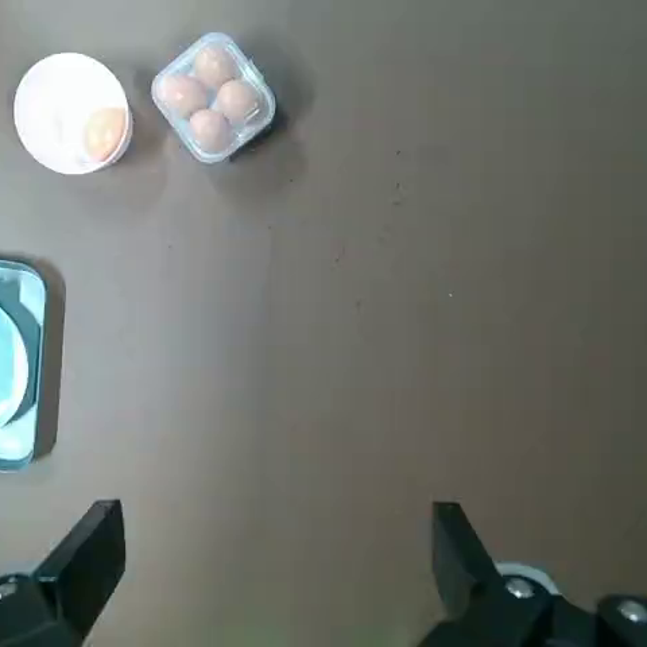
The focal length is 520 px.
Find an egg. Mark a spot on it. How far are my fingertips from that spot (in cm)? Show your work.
Where the fingertips would meet: pixel (281, 508), depth ~ 15.6 cm
Egg: pixel (214, 61), depth ~ 50.2 cm
Ahead = object depth - fingertip depth = 50.2 - 15.6 = 34.6 cm
Right of the fingertips ~ -8.4 cm
Down from the fingertips ~ -31.1 cm
Straight-line distance = sqrt(ahead**2 + right**2 + down**2) = sqrt(34.6**2 + (-8.4)**2 + (-31.1)**2) = 47.3 cm
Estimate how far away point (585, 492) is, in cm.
62.2
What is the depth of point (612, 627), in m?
0.088
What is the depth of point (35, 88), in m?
0.539
